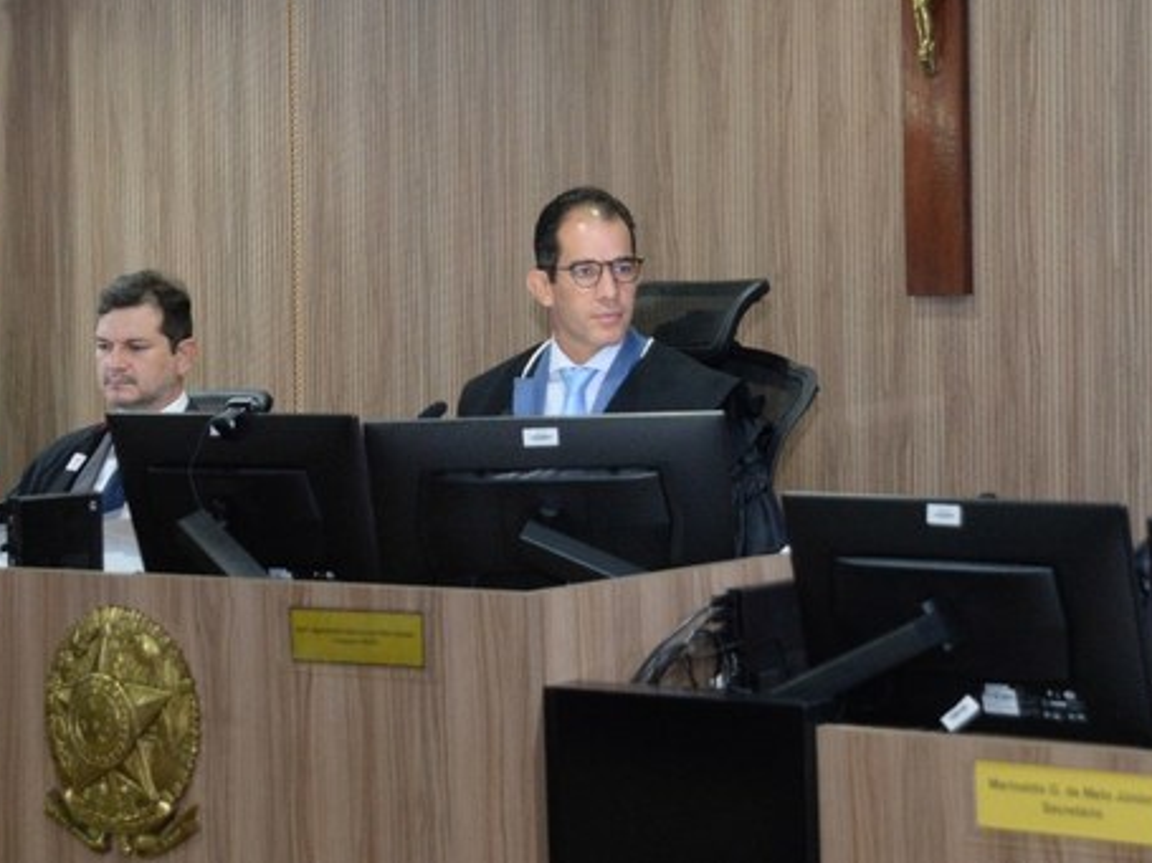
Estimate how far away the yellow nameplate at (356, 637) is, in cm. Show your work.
Edges: (289, 634), (426, 641)
True size ≈ 18.8 cm
Apparent size = √((426 - 289)² + (641 - 634)²) = 137 px
Focal length ≈ 2600 px
Distance from the camera = focal length × true size / apparent size = 2600 × 18.8 / 137 = 356.8 cm
